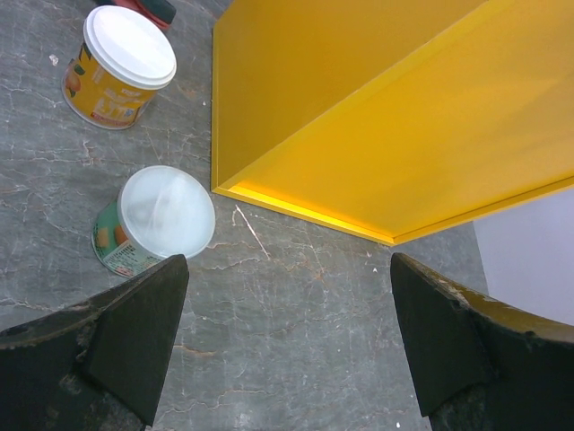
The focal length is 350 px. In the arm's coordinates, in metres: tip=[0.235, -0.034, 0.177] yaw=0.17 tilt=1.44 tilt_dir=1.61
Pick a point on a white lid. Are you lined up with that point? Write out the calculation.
White lid: pixel (124, 40)
Where the gripper would land if lowered straight down: (129, 324)
Error right in the image ≈ -0.073 m
Error up in the image ≈ 0.179 m
Image right, in the arm's axes = (cos(yaw), sin(yaw)) = (cos(0.17), sin(0.17)) = (0.986, 0.169)
Image up, in the arm's axes = (-sin(yaw), cos(yaw)) = (-0.169, 0.986)
Move = error right * image right + error up * image up = -0.073 * (0.986, 0.169) + 0.179 * (-0.169, 0.986) = (-0.102, 0.164) m
Goal = tip + move = (0.235, -0.034) + (-0.102, 0.164) = (0.133, 0.130) m
Distance to move = sqrt((-0.102)^2 + 0.164^2) = 0.193 m
Lined up (within 0.02 m)? 0.193 >= 0.02, so no
